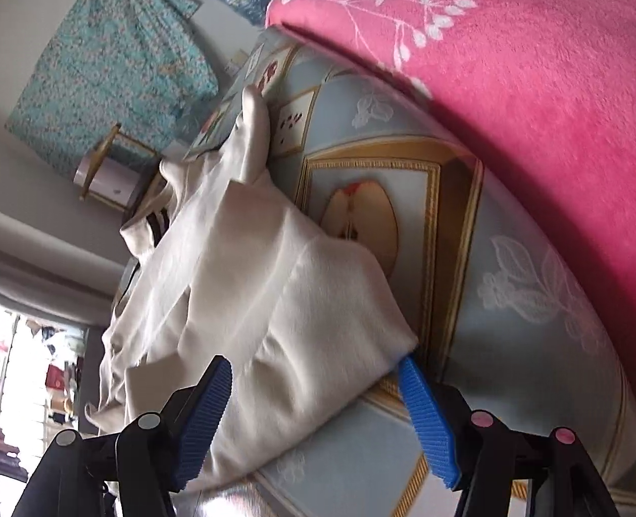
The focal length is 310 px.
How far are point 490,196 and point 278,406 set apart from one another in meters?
0.13

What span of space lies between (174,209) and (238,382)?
0.35 m

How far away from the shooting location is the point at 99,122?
4.723 feet

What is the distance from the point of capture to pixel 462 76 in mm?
140

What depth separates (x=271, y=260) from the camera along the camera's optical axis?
0.531ft

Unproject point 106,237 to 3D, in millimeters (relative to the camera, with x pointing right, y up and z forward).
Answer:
(-1255, 148, 1541)

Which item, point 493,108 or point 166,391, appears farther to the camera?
point 166,391

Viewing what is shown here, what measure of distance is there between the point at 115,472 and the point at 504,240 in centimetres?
14.7

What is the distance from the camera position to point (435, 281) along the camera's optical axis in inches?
4.43

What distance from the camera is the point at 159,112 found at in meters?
1.58

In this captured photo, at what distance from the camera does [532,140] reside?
0.11 metres

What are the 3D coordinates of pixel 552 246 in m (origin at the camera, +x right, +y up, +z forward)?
(0.095, 0.007, 0.100)

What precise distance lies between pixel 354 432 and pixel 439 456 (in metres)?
0.06

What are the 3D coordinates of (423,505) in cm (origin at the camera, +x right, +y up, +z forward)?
(4.1, -9.2, 8.5)

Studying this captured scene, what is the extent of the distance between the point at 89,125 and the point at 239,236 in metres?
2.03

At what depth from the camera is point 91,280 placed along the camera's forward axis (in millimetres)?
1525

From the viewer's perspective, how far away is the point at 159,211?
425 millimetres

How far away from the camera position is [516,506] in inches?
2.55

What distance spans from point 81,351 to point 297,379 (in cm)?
169.4

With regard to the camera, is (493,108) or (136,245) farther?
(136,245)

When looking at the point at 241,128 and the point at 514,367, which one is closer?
the point at 514,367

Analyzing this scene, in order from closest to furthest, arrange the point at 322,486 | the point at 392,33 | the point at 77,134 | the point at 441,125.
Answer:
the point at 322,486
the point at 441,125
the point at 392,33
the point at 77,134

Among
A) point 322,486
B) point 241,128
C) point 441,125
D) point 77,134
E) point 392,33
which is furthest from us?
point 77,134
